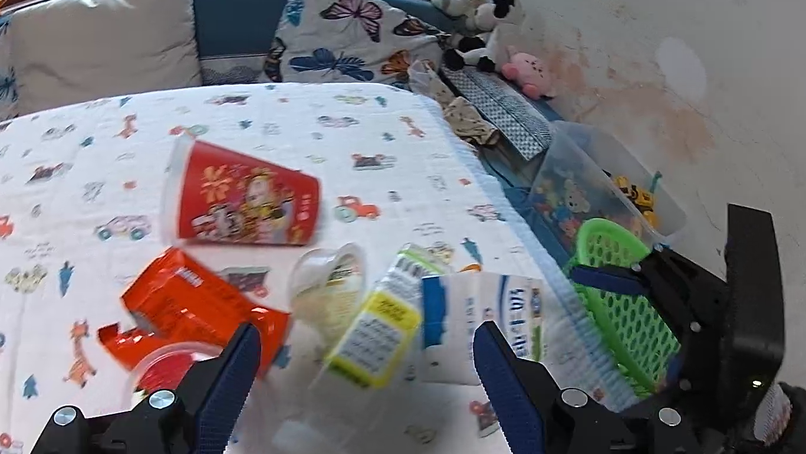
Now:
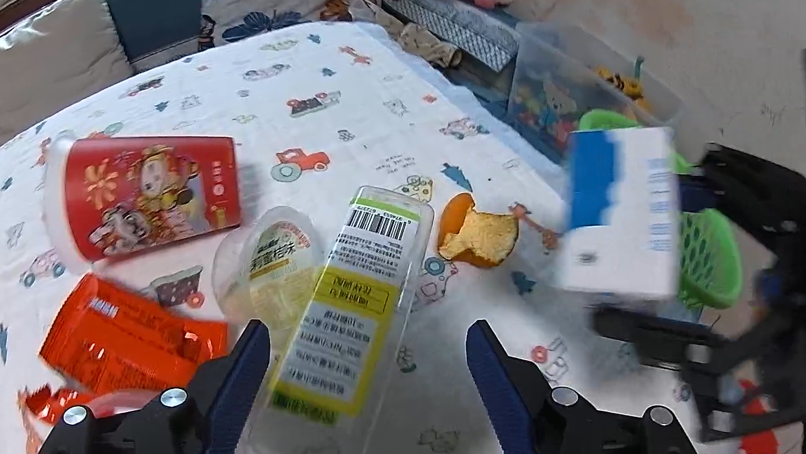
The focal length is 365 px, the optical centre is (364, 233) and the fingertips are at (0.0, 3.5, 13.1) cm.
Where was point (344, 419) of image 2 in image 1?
[373, 389]
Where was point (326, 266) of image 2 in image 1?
[377, 291]
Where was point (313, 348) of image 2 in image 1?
[362, 340]
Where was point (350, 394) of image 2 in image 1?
[380, 373]
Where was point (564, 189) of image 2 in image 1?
[552, 278]
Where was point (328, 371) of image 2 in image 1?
[369, 356]
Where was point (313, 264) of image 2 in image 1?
[360, 288]
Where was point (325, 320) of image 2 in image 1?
[372, 324]
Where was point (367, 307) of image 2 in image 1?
[401, 323]
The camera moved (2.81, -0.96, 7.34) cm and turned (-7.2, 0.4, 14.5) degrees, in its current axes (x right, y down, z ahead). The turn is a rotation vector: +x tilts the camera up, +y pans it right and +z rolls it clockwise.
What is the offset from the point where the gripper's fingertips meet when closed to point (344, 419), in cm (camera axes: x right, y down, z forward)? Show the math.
In image 1: (373, 389)
Lens distortion: large, but it has little effect on this depth
Corrected for the turn = (373, 389) rotated by (7.2, -0.4, -14.5) degrees = (402, 331)
Disparity in y = 331 - 419 = -88 px
Pixels from centre = 331 - 233 = 98 px
Depth = (focal length × move down - pixels from centre × move ahead) / disparity = (365 × (-0.96) - 98 × 7.34) / (-88) = (-350.4 - 719.32) / (-88) = -1069.72 / (-88) = 12.2 cm
Right of the camera ≈ -0.8 cm
Down from the camera ≈ 6.8 cm
From the fingertips = (right, down, depth) - fingertips = (-0.8, 6.8, 12.2) - (0.0, 3.5, 13.1) = (-0.8, 3.3, -0.9) cm
Is that point where the fingertips would close? no
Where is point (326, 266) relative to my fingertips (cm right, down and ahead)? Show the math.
In image 1: (377, 291)
Lens distortion: small
Corrected for the turn = (377, 291) rotated by (7.2, -0.4, -14.5) degrees = (383, 240)
Disparity in x = 383 - 326 = 57 px
Pixels from centre = 383 - 364 = 19 px
Depth = (focal length × move right - pixels from centre × move ahead) / disparity = (365 × 2.81 - 19 × 7.34) / 57 = (1025.65 - 139.46) / 57 = 886.19 / 57 = 15.5 cm
Right of the camera = (x - centre x) × depth / focal length = (326 - 364) × 15.5 / 365 = -1.6 cm
Down from the camera = (y - centre y) × depth / focal length = (266 - 233) × 15.5 / 365 = 1.4 cm
From the fingertips = (right, down, depth) - fingertips = (-1.6, 1.4, 15.5) - (0.0, 3.5, 13.1) = (-1.6, -2.1, 2.4) cm
Is that point where the fingertips would close? no
